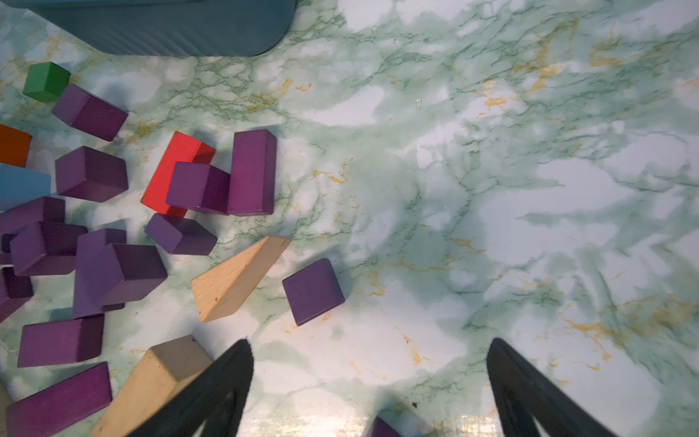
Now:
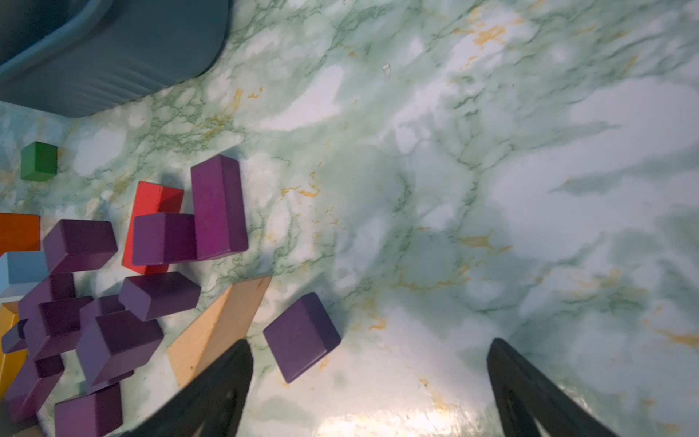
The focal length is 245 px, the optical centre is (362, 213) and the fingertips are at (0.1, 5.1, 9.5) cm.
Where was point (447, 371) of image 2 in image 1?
[425, 333]
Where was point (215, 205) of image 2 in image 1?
[254, 170]
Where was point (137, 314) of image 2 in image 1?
[163, 246]
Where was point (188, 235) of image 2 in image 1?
[223, 190]
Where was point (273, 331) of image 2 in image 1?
[291, 283]
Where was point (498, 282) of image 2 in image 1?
[472, 274]
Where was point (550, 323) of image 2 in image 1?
[502, 306]
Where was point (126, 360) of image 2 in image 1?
[131, 290]
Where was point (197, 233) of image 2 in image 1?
[231, 190]
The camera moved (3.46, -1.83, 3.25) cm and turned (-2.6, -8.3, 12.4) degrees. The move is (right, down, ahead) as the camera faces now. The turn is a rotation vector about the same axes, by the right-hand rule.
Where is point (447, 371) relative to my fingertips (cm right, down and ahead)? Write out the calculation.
Same point in image 1: (425, 333)
Lens distortion: small
With the camera's turn undone = (425, 333) rotated by (2.6, 8.3, -12.4) degrees = (487, 305)
Disparity in y = 305 - 371 = -66 px
Pixels from centre = 305 - 213 = 92 px
Depth = (focal length * move down - pixels from centre * move ahead) / disparity = (245 * (-1.83) - 92 * 3.25) / (-66) = (-448.35 - 299) / (-66) = -747.35 / (-66) = 11.3 cm
Right of the camera: about 3.9 cm
Down from the camera: about 6.8 cm
Offset = (right, down, depth) - fingertips = (3.9, 6.8, 11.3) - (0.1, 5.1, 9.5) = (3.8, 1.7, 1.8) cm
If I closed now, would that point be between the fingertips? no
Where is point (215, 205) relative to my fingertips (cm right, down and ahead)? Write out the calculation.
Same point in image 1: (254, 170)
Lens distortion: small
With the camera's turn undone = (254, 170) rotated by (2.6, 8.3, -12.4) degrees = (286, 181)
Disparity in x = 286 - 215 = 71 px
Pixels from centre = 286 - 362 = -76 px
Depth = (focal length * move right - pixels from centre * move ahead) / disparity = (245 * 3.46 - (-76) * 3.25) / 71 = (847.7 - (-247)) / 71 = 1094.7 / 71 = 15.4 cm
Right of the camera = (x - centre x) * depth / focal length = (215 - 362) * 15.4 / 245 = -9.2 cm
Down from the camera = (y - centre y) * depth / focal length = (205 - 213) * 15.4 / 245 = -0.5 cm
Offset = (right, down, depth) - fingertips = (-9.2, -0.5, 15.4) - (0.1, 5.1, 9.5) = (-9.3, -5.6, 5.9) cm
If I closed now, would that point be between the fingertips? no
